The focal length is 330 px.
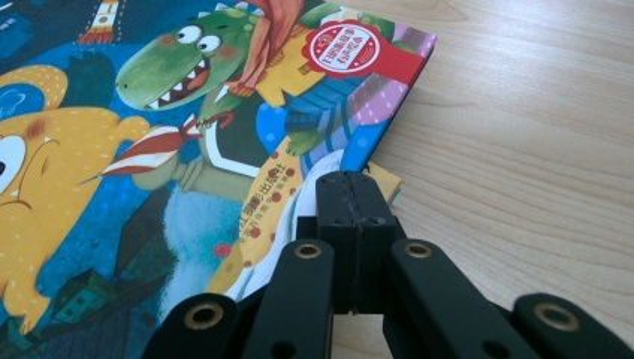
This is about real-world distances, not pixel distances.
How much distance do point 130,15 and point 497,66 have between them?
192mm

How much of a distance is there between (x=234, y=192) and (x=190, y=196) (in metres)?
0.01

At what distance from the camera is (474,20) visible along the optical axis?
0.614 ft

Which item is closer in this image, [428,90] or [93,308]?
[93,308]

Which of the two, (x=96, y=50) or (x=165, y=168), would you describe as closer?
(x=165, y=168)

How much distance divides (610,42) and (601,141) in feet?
0.22

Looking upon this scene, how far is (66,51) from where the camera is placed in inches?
6.16

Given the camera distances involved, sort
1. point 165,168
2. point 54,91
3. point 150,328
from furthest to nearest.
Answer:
point 54,91, point 165,168, point 150,328

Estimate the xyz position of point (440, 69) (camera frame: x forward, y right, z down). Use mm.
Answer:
(172, 66, -58)

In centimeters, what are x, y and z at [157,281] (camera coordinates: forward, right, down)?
(8.6, -4.2, 2.7)

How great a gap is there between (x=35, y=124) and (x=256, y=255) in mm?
121

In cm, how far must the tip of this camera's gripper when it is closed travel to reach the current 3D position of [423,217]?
4.4

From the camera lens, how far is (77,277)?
0.10 metres

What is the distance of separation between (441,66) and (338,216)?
134 millimetres

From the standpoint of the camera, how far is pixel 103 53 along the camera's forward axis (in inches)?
6.05

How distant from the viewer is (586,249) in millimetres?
124

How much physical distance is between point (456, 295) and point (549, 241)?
0.323ft

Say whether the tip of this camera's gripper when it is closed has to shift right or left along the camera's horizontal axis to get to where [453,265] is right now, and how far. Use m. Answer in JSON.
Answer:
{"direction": "right", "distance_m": 0.018}

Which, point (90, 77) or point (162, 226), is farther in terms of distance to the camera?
point (90, 77)

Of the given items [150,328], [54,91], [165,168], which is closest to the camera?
[150,328]

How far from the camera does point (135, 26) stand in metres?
0.16

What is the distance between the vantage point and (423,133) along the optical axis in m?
0.15

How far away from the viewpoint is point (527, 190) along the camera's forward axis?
0.449 ft

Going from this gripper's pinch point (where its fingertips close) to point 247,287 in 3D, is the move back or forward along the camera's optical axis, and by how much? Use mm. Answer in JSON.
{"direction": "back", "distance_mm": 29}

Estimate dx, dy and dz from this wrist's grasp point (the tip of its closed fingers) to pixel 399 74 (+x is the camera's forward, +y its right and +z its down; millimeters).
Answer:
(10, 23, -46)

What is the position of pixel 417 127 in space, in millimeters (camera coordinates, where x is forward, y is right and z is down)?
(156, 49, -25)

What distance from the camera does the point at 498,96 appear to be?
161 millimetres
